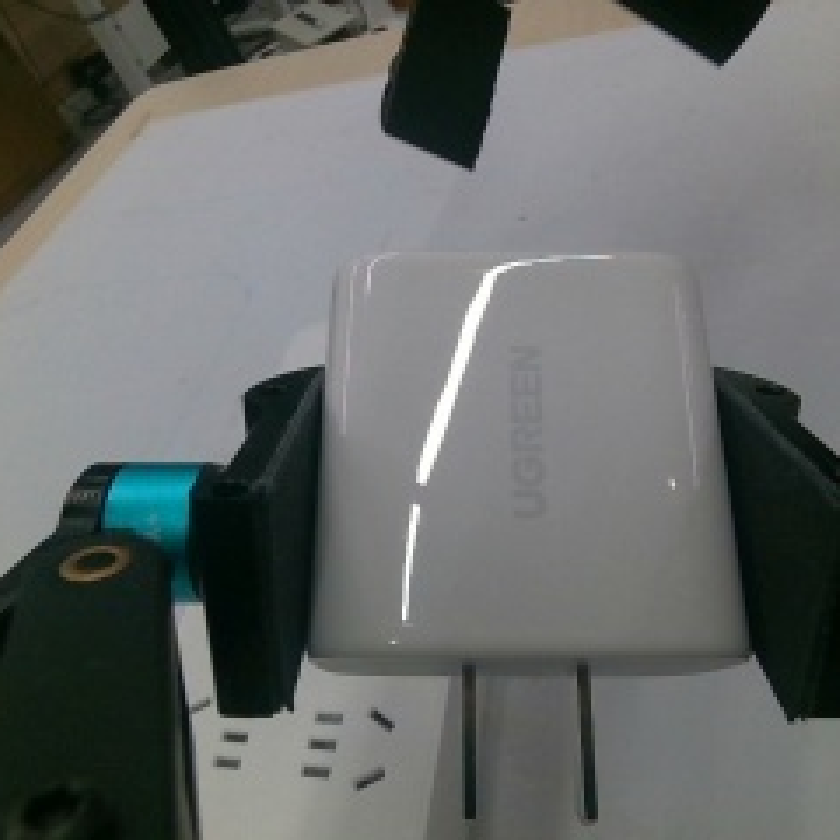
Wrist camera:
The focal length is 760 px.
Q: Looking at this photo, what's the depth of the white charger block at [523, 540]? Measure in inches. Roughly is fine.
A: ~3 in
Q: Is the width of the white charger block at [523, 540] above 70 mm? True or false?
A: False
